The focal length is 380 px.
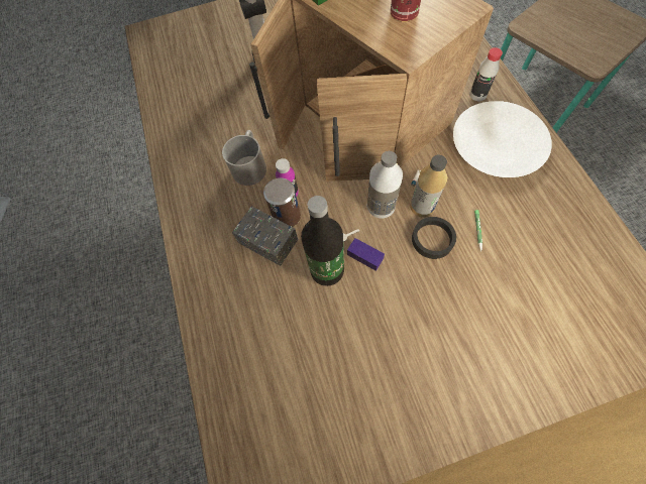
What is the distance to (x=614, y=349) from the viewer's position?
755mm

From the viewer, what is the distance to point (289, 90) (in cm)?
91.3

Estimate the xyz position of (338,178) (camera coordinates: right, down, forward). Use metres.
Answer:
(0.038, -0.155, 0.938)

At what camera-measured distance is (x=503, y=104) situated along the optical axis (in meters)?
0.985

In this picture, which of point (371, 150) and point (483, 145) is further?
point (483, 145)

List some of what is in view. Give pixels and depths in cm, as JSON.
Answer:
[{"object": "block", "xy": [365, 254], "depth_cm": 83.2}, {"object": "bottle", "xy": [486, 75], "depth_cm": 94.5}]

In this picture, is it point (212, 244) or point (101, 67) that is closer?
point (212, 244)

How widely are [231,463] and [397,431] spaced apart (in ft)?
1.037

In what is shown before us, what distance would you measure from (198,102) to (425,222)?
71.4 cm

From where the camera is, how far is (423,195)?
2.665ft

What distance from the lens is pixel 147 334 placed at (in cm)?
163.6

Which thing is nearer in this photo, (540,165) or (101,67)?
(540,165)

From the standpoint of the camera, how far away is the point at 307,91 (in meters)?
1.006

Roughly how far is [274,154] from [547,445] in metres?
0.822

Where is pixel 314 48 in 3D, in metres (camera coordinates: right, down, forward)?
(-0.021, -0.463, 0.916)

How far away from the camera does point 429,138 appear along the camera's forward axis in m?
0.958

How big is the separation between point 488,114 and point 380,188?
0.432 metres

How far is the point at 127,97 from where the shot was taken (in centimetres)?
219.5
